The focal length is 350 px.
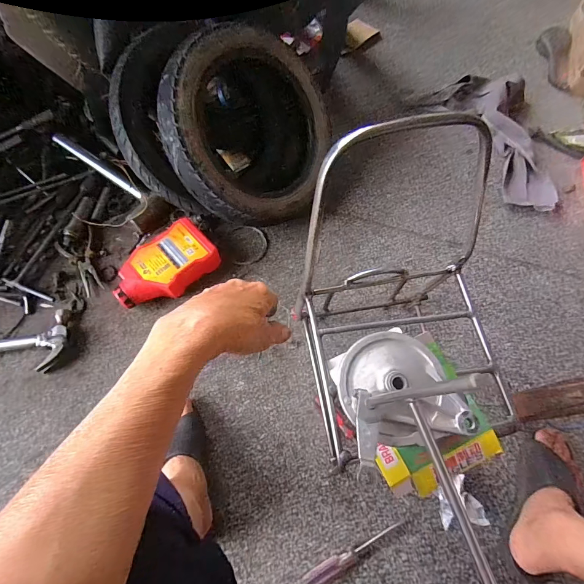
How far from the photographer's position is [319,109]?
0.793 metres

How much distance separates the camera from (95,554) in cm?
16.0

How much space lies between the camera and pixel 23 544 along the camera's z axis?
6.01 inches

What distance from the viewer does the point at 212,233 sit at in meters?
0.814

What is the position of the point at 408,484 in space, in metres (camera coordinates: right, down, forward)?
(0.139, 0.230, 0.417)

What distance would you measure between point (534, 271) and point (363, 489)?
604mm

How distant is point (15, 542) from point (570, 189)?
1154 mm

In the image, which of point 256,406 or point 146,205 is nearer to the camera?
point 256,406

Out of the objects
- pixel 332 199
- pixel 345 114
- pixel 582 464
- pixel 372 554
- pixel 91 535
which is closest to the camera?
pixel 91 535

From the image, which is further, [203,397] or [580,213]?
[580,213]

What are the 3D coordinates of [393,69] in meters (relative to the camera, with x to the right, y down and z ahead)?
(0.316, -0.695, 1.088)

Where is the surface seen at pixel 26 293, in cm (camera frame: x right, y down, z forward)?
(-56.2, 0.3, 73.7)

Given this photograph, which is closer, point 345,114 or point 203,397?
point 203,397

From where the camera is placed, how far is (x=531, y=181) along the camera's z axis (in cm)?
89.5

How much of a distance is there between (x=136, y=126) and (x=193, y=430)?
0.577 metres

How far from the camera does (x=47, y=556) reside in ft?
0.501

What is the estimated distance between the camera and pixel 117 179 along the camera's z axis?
0.820 meters

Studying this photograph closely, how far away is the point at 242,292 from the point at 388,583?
22.28 inches

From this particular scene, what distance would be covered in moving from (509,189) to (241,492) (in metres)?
0.933

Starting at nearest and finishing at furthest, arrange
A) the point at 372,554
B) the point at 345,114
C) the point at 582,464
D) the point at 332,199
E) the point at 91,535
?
the point at 91,535 < the point at 372,554 < the point at 582,464 < the point at 332,199 < the point at 345,114

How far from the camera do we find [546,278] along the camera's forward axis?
778 millimetres

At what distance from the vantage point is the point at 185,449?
1.891ft

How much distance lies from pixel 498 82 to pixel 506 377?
871 millimetres
